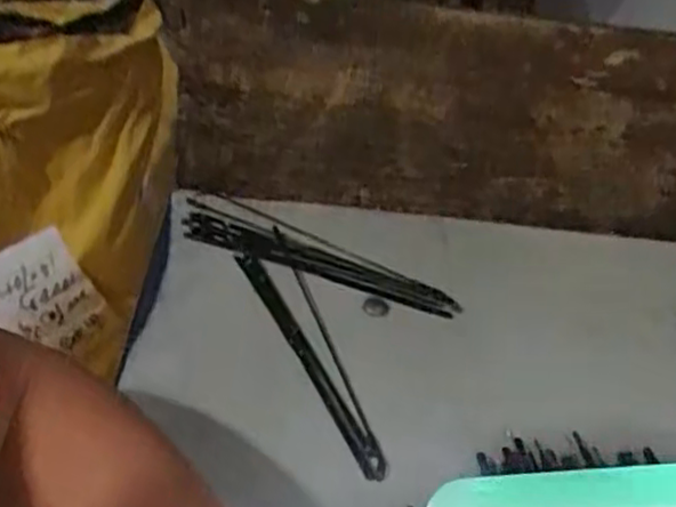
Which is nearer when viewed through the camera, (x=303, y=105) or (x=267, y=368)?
(x=267, y=368)

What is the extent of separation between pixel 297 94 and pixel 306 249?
11.1 cm

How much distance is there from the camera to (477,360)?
506mm

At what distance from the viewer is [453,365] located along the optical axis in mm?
501

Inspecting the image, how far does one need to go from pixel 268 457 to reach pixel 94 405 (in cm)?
13.5

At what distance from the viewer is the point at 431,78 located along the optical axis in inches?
21.21

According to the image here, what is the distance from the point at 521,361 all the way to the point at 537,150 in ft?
0.536

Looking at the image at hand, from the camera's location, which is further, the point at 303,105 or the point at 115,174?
the point at 115,174

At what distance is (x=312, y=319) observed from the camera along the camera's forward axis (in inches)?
20.05

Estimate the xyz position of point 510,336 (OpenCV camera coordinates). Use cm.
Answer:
(11.1, 5.3, 51.9)

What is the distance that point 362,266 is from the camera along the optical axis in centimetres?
54.5

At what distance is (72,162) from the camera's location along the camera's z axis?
0.921 metres

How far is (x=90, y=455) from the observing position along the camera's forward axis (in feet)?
0.964

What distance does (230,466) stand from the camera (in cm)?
41.2

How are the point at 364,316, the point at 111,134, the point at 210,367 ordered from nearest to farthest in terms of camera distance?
the point at 210,367
the point at 364,316
the point at 111,134

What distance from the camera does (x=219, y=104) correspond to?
22.18 inches

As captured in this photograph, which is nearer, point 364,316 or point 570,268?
point 364,316

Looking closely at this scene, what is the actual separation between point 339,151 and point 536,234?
0.159 meters

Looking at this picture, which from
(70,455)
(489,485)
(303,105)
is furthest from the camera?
(303,105)

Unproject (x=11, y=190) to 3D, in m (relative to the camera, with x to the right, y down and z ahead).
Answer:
(-0.369, -0.072, 0.888)

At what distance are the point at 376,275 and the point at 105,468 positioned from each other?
0.916 feet

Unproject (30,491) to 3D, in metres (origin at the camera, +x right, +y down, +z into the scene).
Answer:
(-0.116, 0.089, 0.295)

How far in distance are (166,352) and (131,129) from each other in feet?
1.736
